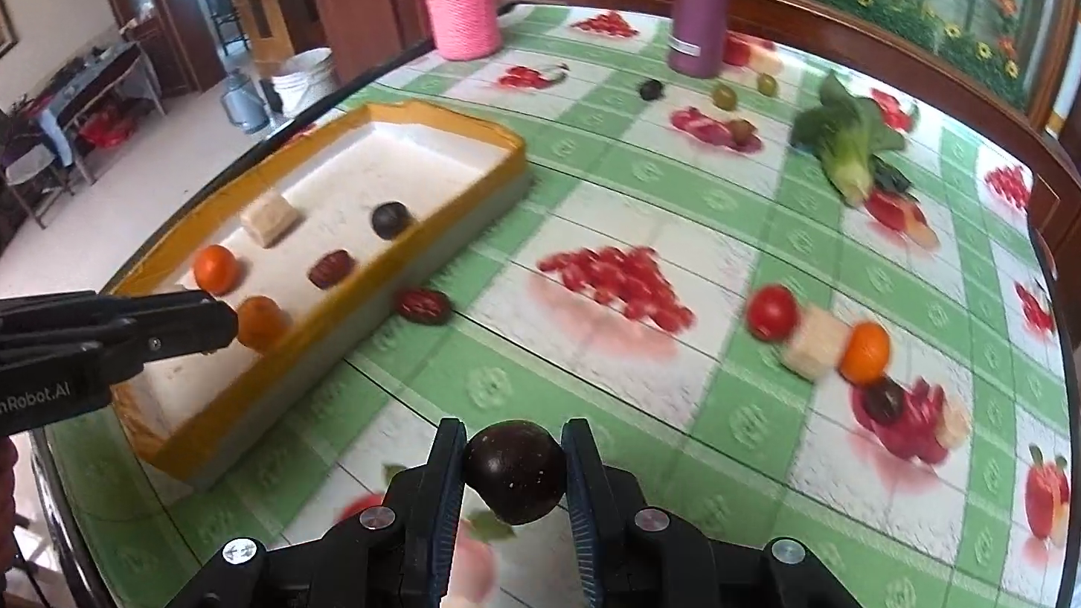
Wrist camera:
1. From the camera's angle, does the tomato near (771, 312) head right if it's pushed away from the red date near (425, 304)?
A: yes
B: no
A
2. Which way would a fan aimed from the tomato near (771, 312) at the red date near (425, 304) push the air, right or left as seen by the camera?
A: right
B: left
B
